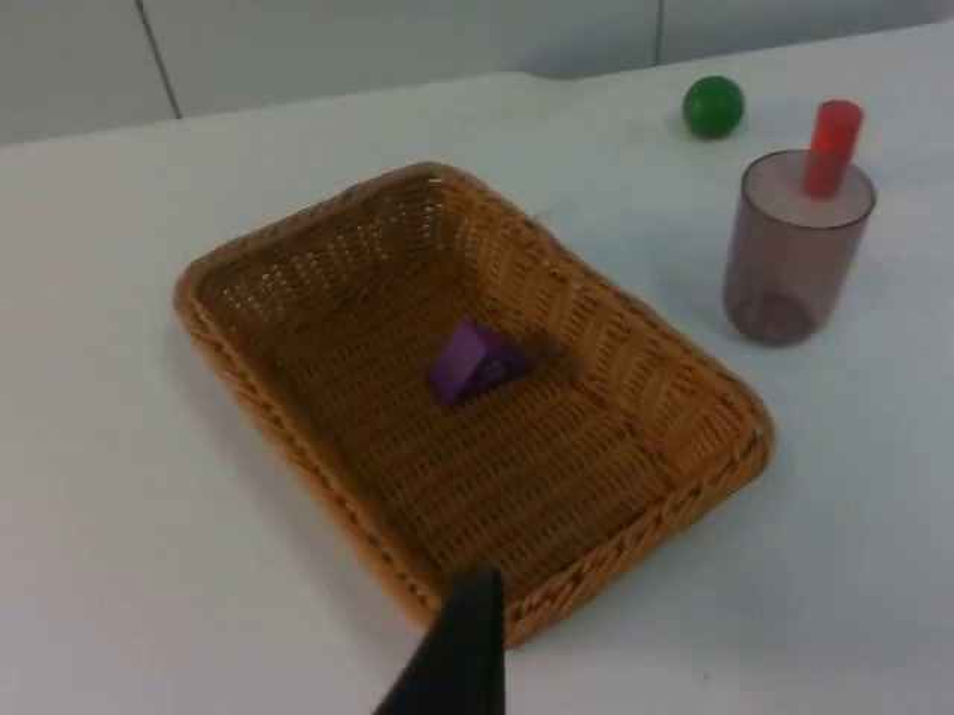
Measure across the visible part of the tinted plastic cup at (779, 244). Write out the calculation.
Physical size ≈ 6.5 cm
Edge pixels: (736, 230), (849, 268)
Apparent size = √((849 - 736)² + (268 - 230)²) = 119 px
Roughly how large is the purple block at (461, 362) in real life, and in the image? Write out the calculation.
Physical size ≈ 5.5 cm
Edge pixels: (426, 378), (512, 339)
Apparent size = √((512 - 426)² + (378 - 339)²) = 94 px
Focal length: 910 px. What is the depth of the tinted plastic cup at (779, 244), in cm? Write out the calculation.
Distance from the camera = focal length × physical size / apparent size = 910 × 6.5 / 119 = 49.7 cm
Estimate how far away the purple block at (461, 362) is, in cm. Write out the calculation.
Distance from the camera = focal length × physical size / apparent size = 910 × 5.5 / 94 = 53.2 cm
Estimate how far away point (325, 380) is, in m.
0.547
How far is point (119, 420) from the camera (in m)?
0.538
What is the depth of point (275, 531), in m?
0.479
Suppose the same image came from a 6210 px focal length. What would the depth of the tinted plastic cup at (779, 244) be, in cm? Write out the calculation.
Distance from the camera = focal length × physical size / apparent size = 6210 × 6.5 / 119 = 339.2 cm
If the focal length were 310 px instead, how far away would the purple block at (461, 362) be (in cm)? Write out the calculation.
Distance from the camera = focal length × physical size / apparent size = 310 × 5.5 / 94 = 18.1 cm
